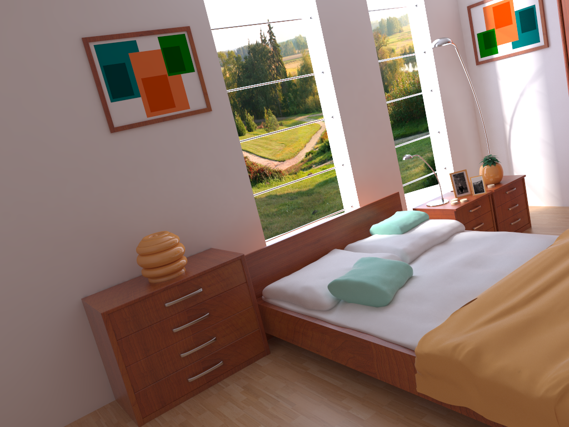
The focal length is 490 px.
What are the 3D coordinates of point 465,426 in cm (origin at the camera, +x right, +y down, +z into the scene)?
(70, 82, 190)

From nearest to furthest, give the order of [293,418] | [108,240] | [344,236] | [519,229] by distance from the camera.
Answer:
1. [293,418]
2. [108,240]
3. [344,236]
4. [519,229]

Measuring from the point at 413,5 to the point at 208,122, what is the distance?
2.31 meters

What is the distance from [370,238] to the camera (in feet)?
10.8

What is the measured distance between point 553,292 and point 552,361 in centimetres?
51

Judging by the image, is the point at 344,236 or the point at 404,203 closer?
the point at 344,236

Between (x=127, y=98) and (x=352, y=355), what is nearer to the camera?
(x=352, y=355)

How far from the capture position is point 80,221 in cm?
266

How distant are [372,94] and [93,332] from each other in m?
2.62

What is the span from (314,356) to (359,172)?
1.60 m

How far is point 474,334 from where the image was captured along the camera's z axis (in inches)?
73.8

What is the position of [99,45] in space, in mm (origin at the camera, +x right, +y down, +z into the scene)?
(-1010, -913, 2685)

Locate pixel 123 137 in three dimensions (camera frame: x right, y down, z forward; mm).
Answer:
(-908, -430, 2773)

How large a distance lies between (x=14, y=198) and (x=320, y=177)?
401 centimetres

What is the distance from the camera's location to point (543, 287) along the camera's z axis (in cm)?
212

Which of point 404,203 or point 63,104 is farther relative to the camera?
point 404,203

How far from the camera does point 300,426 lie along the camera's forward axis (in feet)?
7.05

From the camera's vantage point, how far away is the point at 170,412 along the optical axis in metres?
2.52

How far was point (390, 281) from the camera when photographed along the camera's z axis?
8.13ft

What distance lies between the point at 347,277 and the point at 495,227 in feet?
5.55

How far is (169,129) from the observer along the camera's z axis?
9.61 ft

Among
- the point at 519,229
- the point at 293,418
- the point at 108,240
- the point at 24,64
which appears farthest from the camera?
the point at 519,229

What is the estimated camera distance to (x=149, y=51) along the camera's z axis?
2843 mm
